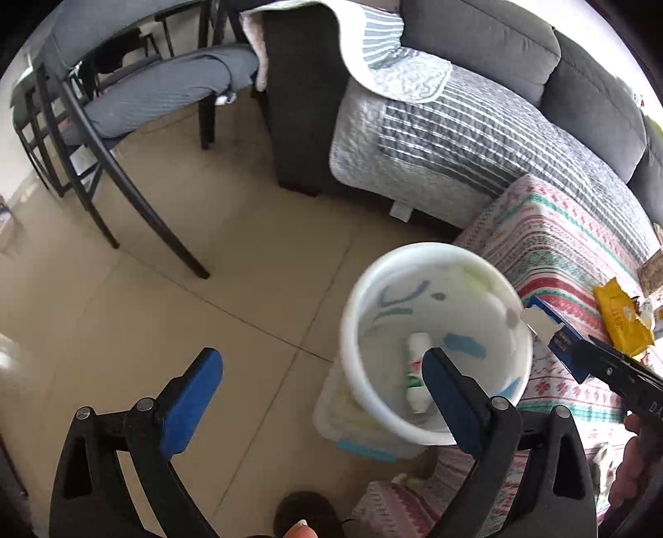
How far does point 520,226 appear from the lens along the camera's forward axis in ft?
0.967

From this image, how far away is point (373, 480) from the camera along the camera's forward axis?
14.15 inches

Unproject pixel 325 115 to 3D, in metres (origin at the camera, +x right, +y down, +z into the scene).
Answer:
(0.002, -0.343, 0.454)

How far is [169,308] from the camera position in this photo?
0.517 m

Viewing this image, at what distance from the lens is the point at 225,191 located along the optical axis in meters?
0.710

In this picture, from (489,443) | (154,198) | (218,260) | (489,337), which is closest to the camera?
(489,443)

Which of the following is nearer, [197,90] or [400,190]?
[197,90]

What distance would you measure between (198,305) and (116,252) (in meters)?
0.381

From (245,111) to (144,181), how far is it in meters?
0.604

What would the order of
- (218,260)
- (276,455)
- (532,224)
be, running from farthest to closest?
(218,260)
(276,455)
(532,224)

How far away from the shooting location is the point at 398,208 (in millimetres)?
558

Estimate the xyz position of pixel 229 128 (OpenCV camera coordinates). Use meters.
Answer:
(-0.416, -0.670, 0.927)

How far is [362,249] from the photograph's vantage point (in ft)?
2.030

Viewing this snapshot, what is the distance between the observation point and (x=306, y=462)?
1.243ft

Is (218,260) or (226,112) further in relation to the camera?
(226,112)

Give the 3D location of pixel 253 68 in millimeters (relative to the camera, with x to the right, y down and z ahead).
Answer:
(-135, -404, 348)

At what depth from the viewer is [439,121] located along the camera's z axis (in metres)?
0.355

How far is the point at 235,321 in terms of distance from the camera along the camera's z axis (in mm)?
514

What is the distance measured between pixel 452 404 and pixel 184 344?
54.5 centimetres

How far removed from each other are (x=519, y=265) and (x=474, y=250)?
175 mm

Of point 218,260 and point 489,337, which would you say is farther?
point 218,260

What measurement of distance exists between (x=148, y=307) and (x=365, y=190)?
0.596 metres

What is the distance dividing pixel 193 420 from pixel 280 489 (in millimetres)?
442
